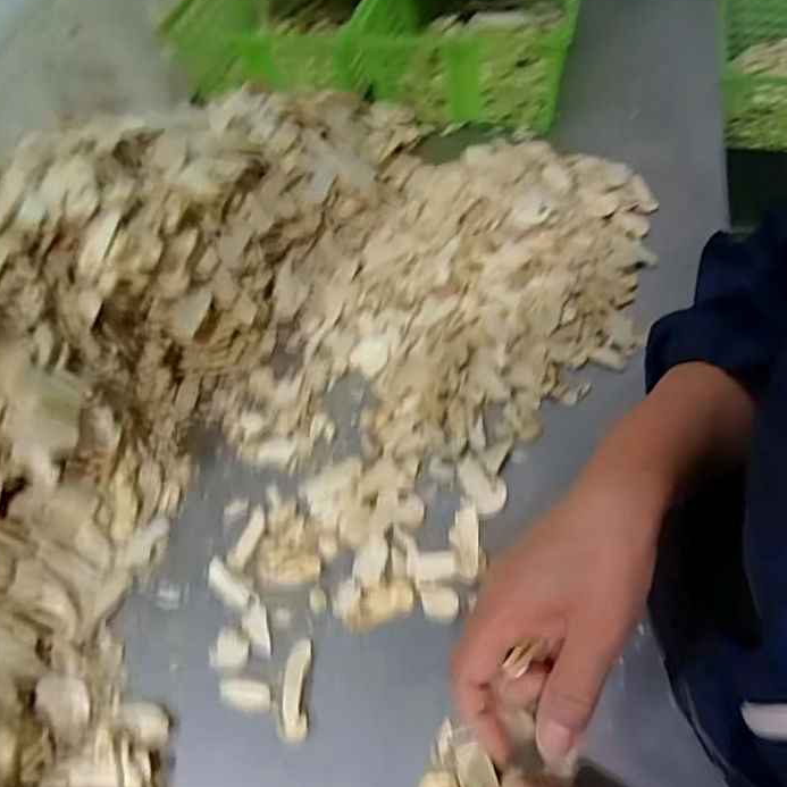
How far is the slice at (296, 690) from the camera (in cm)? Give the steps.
Endpoints: (299, 640), (292, 742)
True span ≈ 6.2 cm
Span in pixels = √((299 - 292)² + (742 - 640)²) = 102 px
Focal length ≈ 640 px
Depth = focal length × true span / span in pixels = 640 × 6.2 / 102 = 38.9 cm
